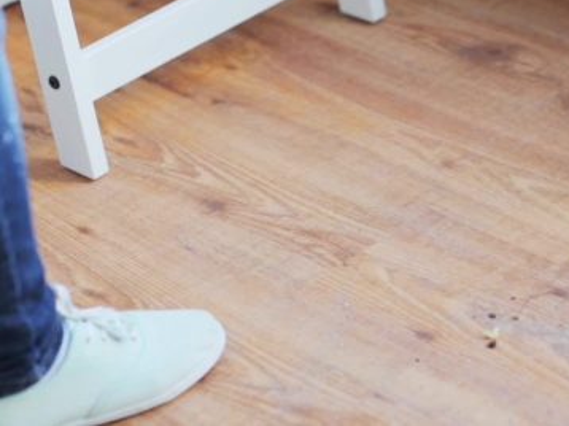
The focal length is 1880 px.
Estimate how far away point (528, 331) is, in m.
1.841
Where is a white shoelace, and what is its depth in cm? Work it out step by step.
Location: (92, 317)
Endpoints: (50, 286), (135, 339)
Size in pixels = √((135 - 50)² + (339 - 286)²) = 100 px
True size ≈ 9.5 cm
Depth = focal length · true size / size in pixels = 1880 · 9.5 / 100 = 178.6 cm
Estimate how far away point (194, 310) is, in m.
1.850
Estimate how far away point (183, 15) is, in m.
2.174
